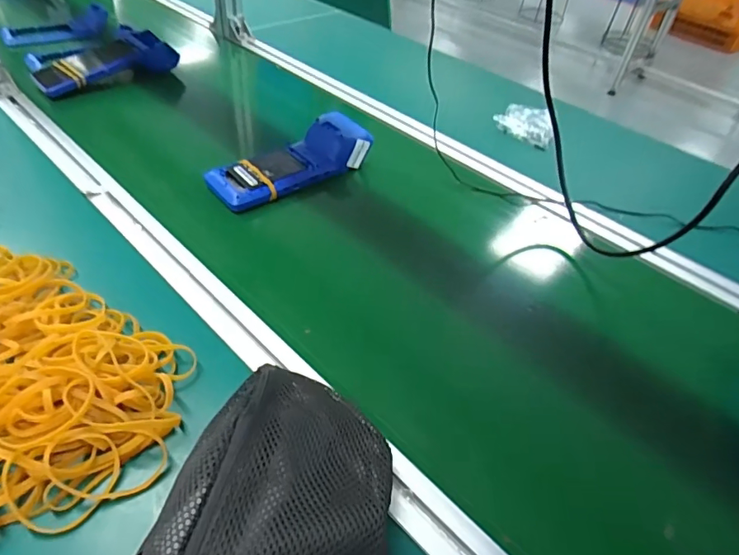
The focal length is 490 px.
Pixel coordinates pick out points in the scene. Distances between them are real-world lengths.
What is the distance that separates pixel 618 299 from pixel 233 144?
34.19 inches

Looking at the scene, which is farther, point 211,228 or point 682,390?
point 211,228

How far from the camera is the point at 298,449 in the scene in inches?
12.39

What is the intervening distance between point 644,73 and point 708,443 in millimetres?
2373

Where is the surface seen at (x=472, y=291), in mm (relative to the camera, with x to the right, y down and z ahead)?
(171, 23, 818)

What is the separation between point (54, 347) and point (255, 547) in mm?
244

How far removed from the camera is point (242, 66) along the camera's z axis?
3.365 ft

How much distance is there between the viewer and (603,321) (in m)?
0.613

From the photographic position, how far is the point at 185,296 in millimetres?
496

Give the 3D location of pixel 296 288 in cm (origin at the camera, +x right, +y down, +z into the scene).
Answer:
(-17.2, 2.6, 114.0)

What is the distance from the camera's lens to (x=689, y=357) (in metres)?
0.521

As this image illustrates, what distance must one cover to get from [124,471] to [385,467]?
195mm

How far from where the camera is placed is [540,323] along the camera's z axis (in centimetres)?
70.8

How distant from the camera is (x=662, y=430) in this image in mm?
547

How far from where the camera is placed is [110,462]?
1.165 feet

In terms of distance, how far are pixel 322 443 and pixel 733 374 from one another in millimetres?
413

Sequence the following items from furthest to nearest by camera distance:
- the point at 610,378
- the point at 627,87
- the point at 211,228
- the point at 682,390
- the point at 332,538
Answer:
the point at 627,87 > the point at 211,228 > the point at 610,378 > the point at 682,390 > the point at 332,538

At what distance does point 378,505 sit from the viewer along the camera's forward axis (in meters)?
0.298

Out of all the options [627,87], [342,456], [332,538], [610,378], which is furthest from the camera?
[627,87]

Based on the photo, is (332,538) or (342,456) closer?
(332,538)

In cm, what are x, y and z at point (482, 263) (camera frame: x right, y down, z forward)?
(18.5, -2.4, 80.9)

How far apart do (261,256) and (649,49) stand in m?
2.228

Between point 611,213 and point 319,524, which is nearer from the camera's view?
point 319,524
